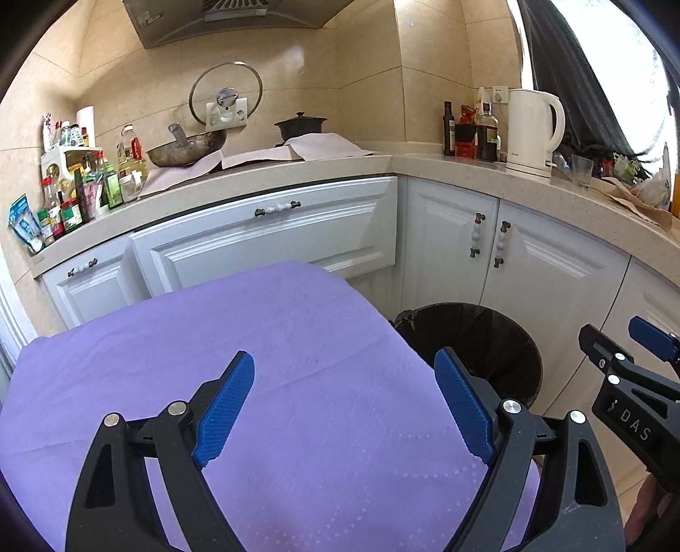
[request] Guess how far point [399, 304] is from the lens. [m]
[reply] 1.014 m
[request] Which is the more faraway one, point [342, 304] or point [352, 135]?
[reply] point [352, 135]
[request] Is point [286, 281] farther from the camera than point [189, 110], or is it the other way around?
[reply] point [189, 110]
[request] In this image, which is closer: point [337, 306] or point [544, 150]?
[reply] point [337, 306]
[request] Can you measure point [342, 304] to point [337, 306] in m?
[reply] 0.009 m
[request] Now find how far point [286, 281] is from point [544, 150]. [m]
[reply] 0.742 m
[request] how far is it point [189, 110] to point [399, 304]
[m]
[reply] 1.245 m
